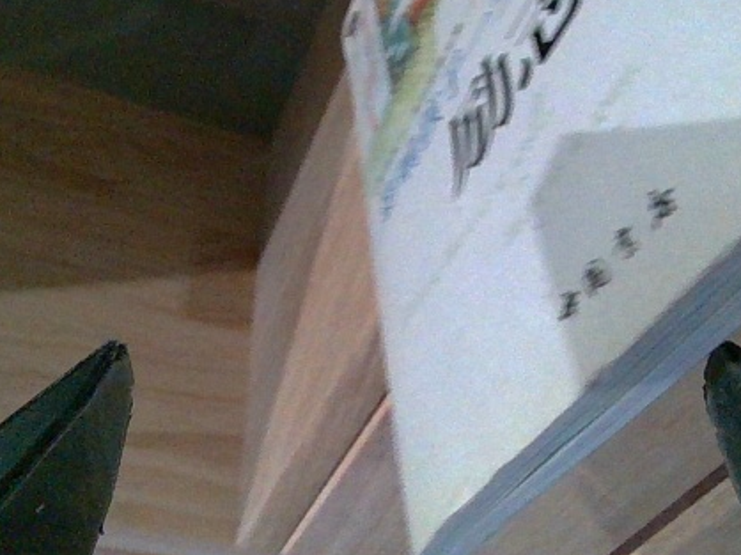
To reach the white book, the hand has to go right.
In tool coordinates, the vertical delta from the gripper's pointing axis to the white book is 1.7 inches up.
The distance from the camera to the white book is 3.9 inches.
